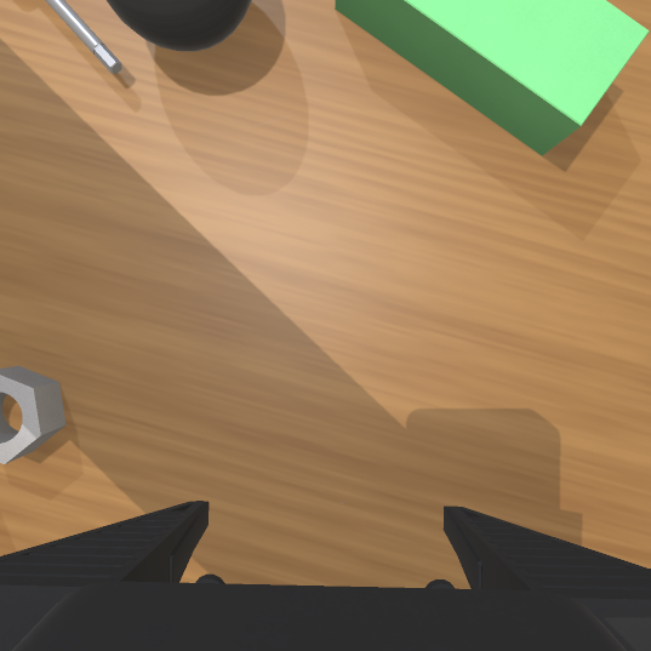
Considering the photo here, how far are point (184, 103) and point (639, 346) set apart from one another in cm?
21.3

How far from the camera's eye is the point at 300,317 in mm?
190

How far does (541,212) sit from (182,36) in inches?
5.96

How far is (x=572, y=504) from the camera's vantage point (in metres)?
0.190

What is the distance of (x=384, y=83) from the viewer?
0.616ft

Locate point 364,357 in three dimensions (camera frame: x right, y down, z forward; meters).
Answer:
(0.016, 0.013, 0.190)

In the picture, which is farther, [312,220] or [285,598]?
[312,220]

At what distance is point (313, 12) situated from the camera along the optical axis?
0.188 metres

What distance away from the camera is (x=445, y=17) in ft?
0.516

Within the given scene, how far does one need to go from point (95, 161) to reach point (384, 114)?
12.2 cm

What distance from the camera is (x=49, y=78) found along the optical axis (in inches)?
7.48

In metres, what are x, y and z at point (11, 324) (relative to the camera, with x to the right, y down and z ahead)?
(-0.133, -0.001, 0.193)

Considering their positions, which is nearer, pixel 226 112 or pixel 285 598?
pixel 285 598

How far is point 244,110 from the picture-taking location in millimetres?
189

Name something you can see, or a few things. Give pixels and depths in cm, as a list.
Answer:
- block (506, 49): 15.7 cm
- nut (35, 410): 17.6 cm

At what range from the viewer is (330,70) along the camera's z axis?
188 millimetres
